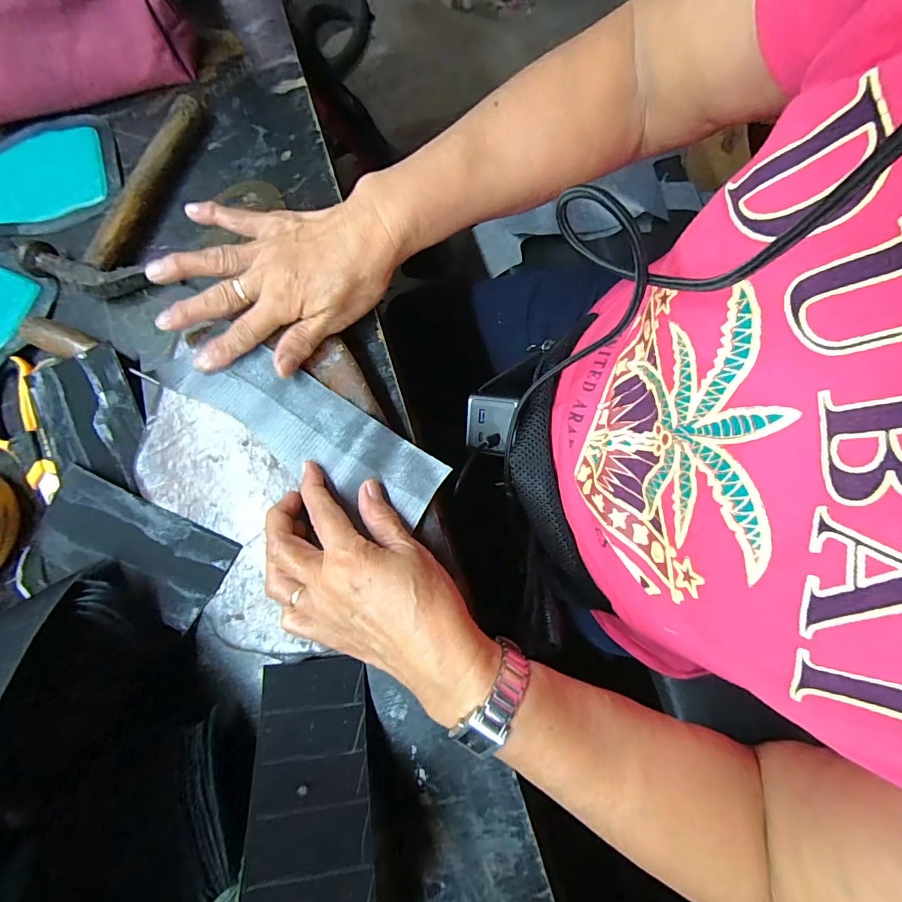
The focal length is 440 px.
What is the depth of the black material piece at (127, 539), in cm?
30.4
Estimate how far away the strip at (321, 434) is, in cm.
31.4
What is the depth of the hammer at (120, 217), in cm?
36.7
